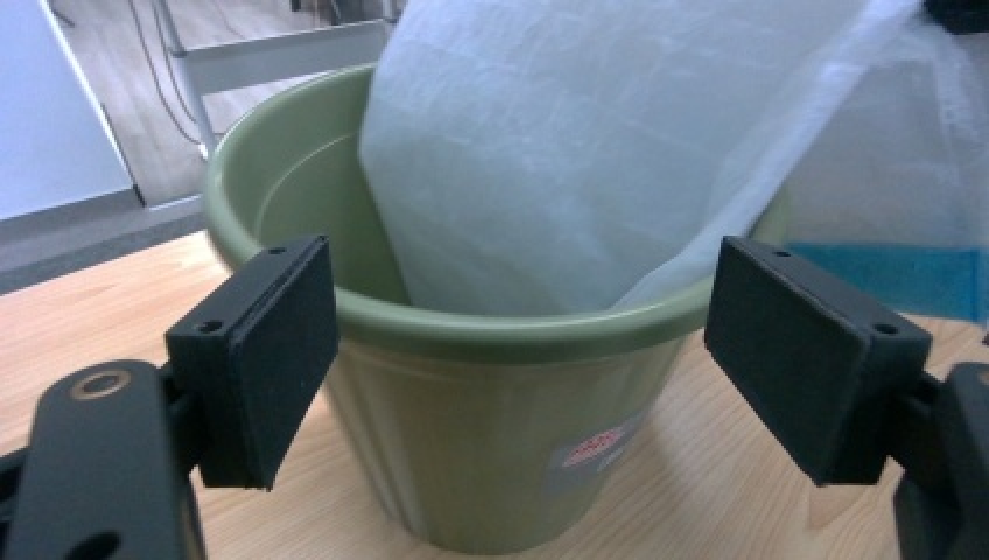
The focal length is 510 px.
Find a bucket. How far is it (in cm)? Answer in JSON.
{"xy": [488, 407], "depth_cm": 15.9}
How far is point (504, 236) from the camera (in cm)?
21.7
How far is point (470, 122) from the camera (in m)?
0.218
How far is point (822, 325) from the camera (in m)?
0.077
